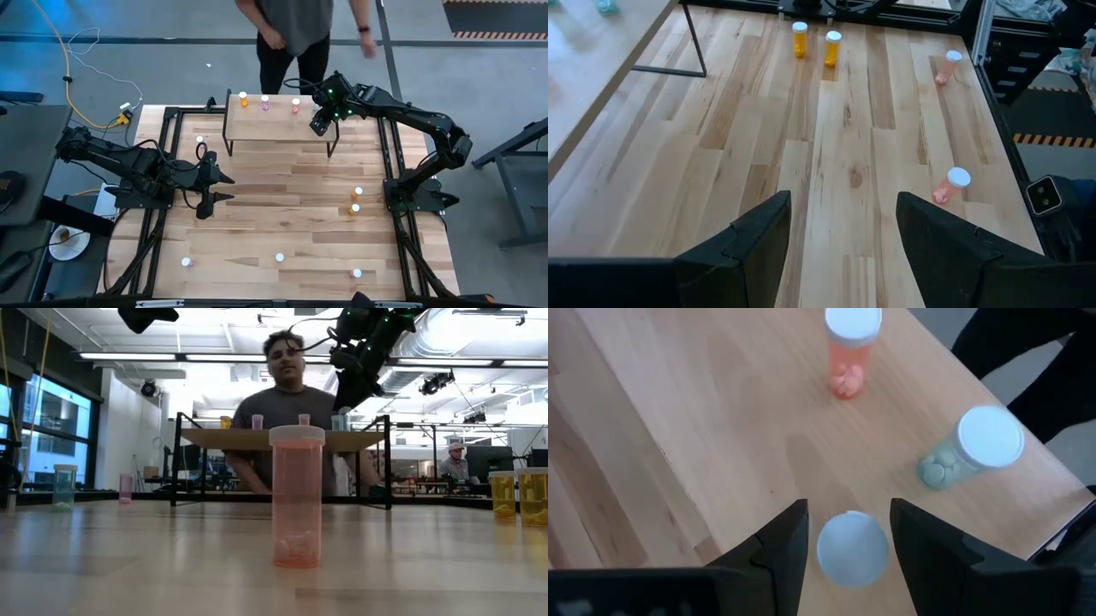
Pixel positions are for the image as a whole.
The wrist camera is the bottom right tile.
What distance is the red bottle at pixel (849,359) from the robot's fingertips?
The gap is 7.7 cm.
